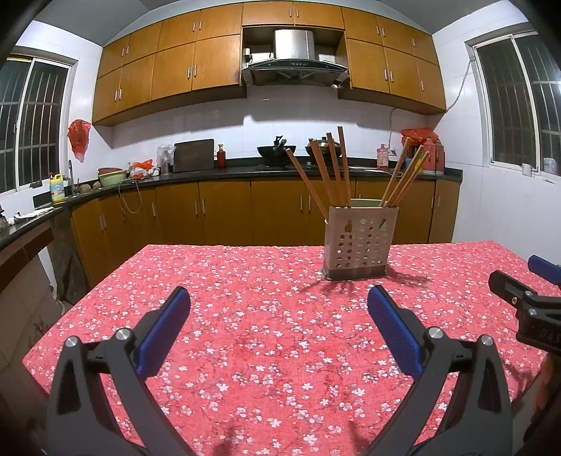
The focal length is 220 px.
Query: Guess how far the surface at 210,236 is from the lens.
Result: I'd say 155.2 centimeters.
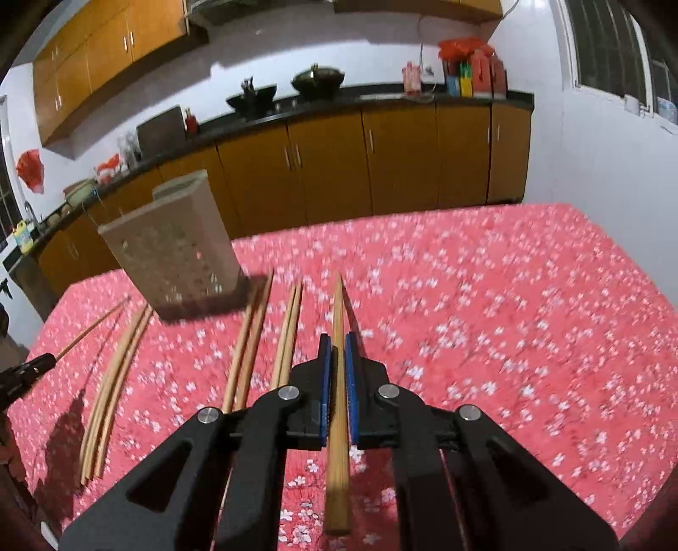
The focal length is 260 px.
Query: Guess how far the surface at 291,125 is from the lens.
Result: I'd say 111.4 centimeters.
